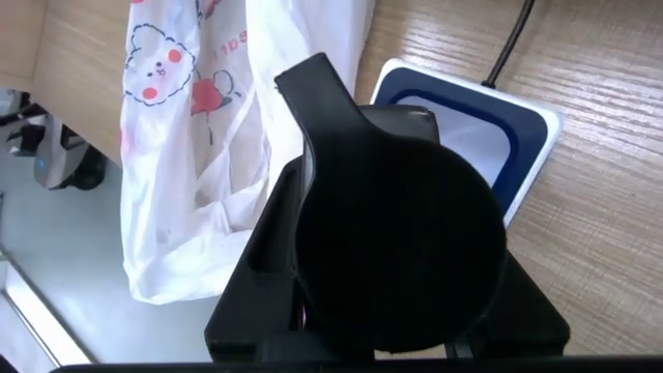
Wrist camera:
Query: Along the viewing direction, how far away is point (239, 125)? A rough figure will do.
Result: 31 centimetres
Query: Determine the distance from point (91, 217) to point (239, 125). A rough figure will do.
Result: 188 centimetres
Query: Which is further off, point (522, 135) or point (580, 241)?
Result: point (580, 241)
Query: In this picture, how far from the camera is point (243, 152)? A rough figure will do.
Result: 31 centimetres
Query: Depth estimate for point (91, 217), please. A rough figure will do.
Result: 176 centimetres
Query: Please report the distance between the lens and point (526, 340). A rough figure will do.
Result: 7 centimetres
